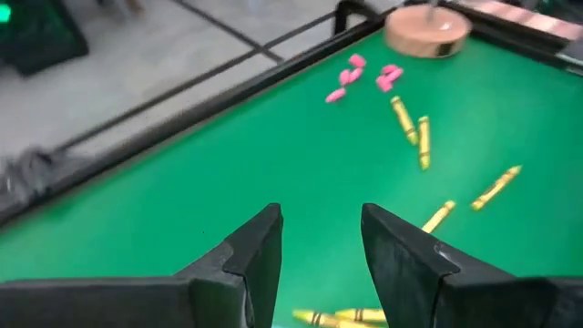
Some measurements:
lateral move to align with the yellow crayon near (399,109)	0.143 m right.
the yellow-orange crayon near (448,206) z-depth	0.323 m.
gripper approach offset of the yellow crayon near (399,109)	0.336 m.
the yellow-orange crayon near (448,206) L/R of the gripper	Right.
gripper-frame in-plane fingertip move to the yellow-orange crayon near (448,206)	0.160 m right, 0.096 m down.
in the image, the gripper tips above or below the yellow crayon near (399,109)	Below.
